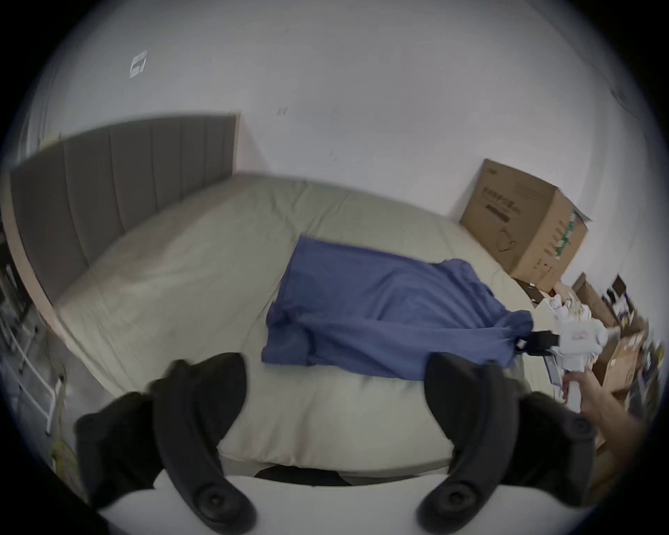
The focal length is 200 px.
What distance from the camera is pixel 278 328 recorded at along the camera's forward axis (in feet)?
0.934

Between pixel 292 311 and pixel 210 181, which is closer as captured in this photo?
pixel 292 311

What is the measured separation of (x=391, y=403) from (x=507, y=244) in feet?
3.249

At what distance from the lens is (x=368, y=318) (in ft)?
1.129

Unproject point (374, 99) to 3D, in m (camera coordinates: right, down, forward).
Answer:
(0.214, -0.902, 0.796)

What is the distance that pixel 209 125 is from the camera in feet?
2.008

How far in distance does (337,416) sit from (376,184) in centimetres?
114.5

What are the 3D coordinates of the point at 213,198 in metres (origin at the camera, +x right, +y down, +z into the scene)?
(-0.473, -0.274, 0.650)

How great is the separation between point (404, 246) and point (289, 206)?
421 millimetres

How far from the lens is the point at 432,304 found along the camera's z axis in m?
0.415

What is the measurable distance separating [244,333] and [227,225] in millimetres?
364

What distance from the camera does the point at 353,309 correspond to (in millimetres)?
357

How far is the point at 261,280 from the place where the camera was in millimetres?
366

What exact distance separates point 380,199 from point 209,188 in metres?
0.872

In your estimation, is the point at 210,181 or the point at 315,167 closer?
the point at 210,181

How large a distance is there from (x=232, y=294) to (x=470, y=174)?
1.405 meters

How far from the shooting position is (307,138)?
0.941 metres

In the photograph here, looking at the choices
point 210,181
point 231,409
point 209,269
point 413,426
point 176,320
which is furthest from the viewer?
point 210,181

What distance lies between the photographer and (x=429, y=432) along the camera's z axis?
0.194m

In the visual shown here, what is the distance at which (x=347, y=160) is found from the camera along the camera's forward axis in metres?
1.016

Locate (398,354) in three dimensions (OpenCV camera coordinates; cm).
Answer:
(9.6, 13.0, 27.0)

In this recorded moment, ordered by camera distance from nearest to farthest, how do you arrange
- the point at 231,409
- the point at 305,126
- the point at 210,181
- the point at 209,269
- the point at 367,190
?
the point at 231,409
the point at 209,269
the point at 210,181
the point at 305,126
the point at 367,190

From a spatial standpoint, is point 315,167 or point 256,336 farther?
point 315,167
